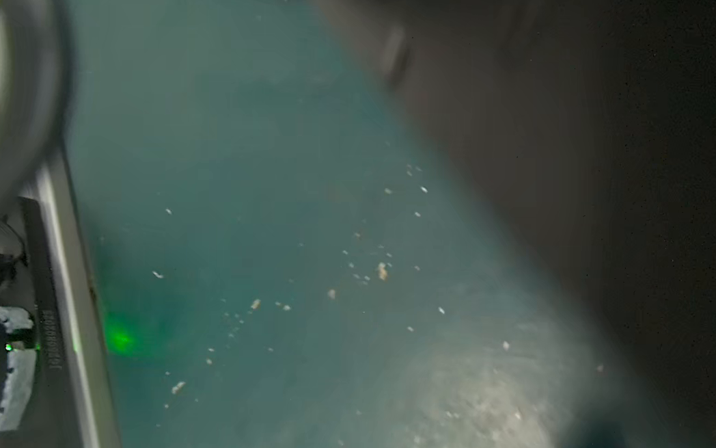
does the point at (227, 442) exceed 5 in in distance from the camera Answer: Yes.
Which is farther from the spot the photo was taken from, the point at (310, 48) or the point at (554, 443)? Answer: The point at (310, 48).
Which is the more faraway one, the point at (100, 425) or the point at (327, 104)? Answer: The point at (100, 425).
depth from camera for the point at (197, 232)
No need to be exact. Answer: Roughly 9 in.
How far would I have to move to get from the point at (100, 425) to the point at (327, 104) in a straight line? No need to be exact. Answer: Roughly 7 in.
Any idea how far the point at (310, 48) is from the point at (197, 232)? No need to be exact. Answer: Roughly 4 in.
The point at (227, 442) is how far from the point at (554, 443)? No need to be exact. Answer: Roughly 5 in.
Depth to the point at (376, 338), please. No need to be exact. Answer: Roughly 6 in.
